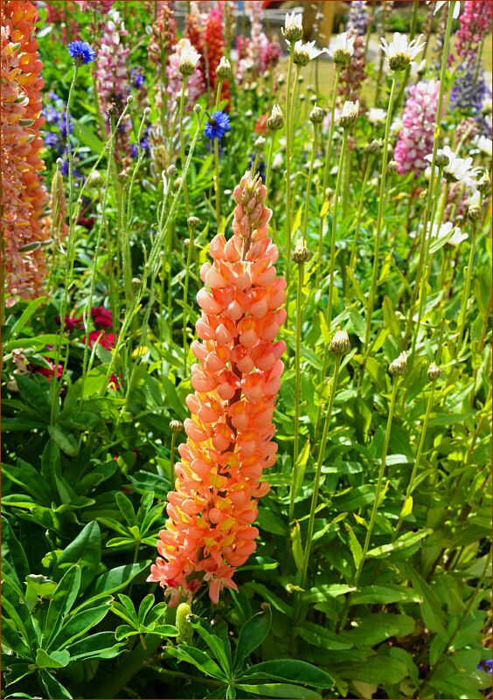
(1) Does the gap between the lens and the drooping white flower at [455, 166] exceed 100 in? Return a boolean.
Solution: false
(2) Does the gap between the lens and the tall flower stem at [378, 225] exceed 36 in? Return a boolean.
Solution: true
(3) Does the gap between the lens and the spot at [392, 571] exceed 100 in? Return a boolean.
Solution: false
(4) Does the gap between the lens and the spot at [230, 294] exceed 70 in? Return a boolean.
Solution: false
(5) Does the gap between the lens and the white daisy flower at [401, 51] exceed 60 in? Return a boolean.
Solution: false
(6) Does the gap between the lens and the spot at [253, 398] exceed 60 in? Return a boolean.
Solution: false
